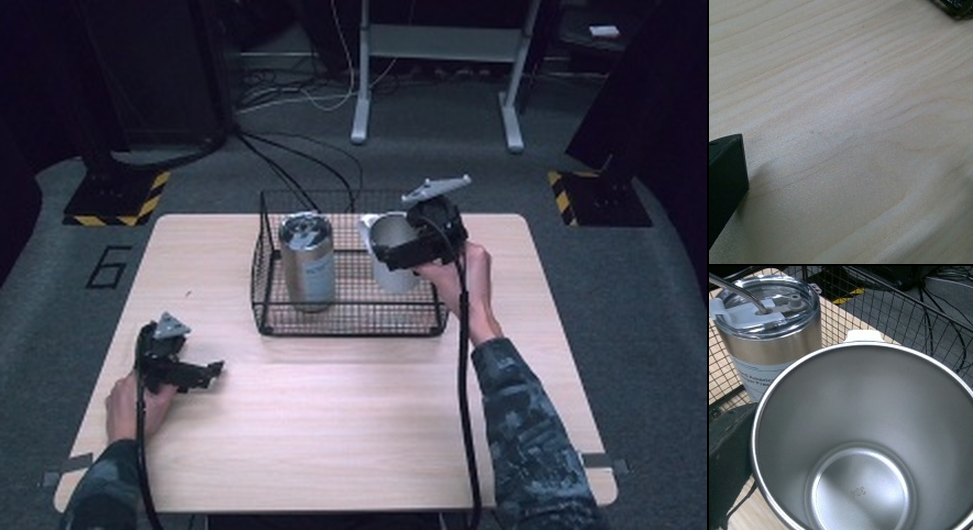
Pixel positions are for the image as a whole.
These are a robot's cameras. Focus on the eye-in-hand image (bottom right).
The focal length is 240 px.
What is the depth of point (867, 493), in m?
0.114
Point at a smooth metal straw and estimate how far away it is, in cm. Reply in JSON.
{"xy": [726, 285], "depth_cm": 17.0}
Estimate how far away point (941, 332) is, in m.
1.430
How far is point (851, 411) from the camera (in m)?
0.120
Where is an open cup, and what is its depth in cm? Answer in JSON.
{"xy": [872, 448], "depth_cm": 13.0}
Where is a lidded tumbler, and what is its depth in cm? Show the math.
Location: (770, 336)
Opposite edges: (728, 350), (819, 306)
Apparent size = √((819 - 728)² + (350 - 306)²) = 101 px
Actual size ≈ 8.1 cm
Depth = focal length · actual size / apparent size = 240 · 8.1 / 101 = 19.2 cm
